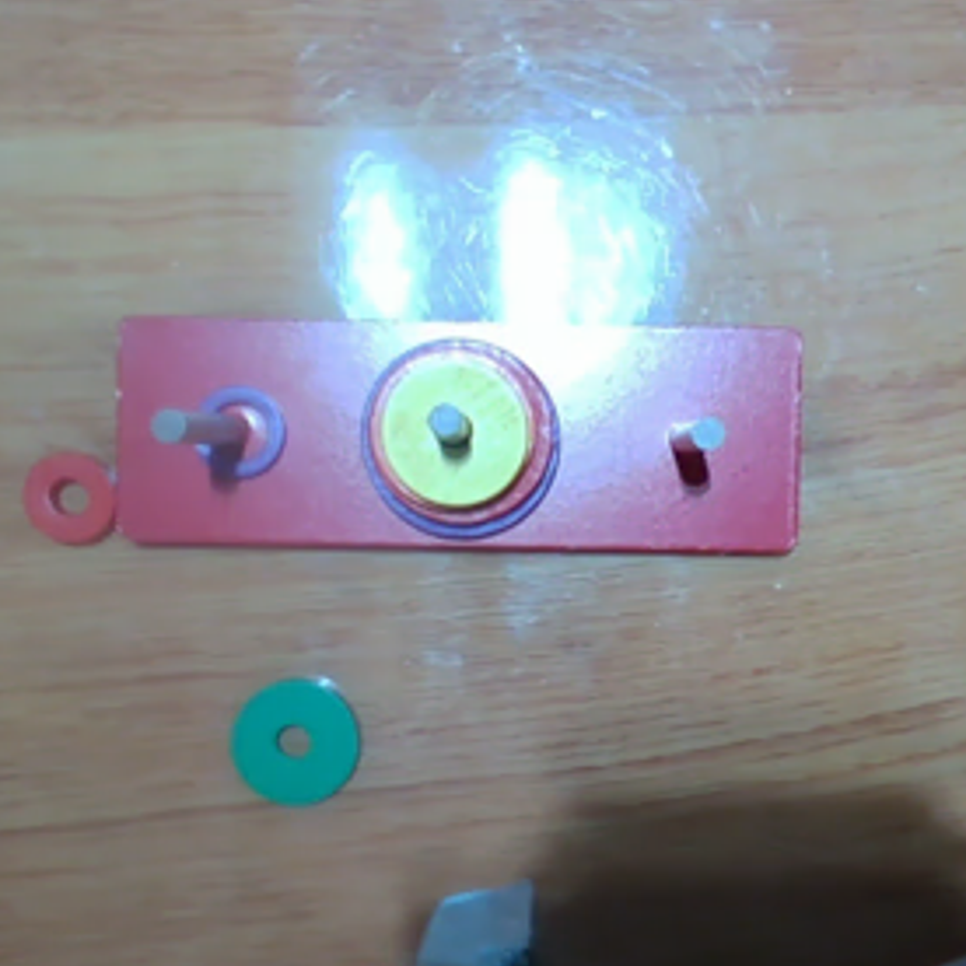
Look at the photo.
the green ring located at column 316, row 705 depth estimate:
42.4 cm.
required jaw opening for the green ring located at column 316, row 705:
3.4 cm.
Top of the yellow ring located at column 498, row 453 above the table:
4.5 cm.
